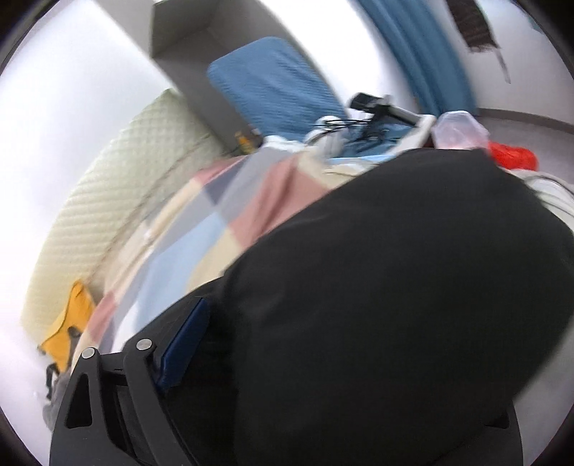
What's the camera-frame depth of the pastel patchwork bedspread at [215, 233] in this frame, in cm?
Along the camera's viewing axis, the pastel patchwork bedspread at [215, 233] is 33.2 centimeters out.
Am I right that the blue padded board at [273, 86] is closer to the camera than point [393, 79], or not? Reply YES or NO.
YES.
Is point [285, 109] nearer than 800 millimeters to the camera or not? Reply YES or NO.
YES.
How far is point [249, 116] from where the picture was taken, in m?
The camera sees point [249, 116] at a depth of 0.609 meters.
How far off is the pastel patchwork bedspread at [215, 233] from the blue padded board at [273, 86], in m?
distance from the blue padded board at [273, 86] to the pastel patchwork bedspread at [215, 233] is roughly 0.583 meters
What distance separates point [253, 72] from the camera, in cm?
Point [253, 72] has a depth from the camera of 57.4 centimeters.
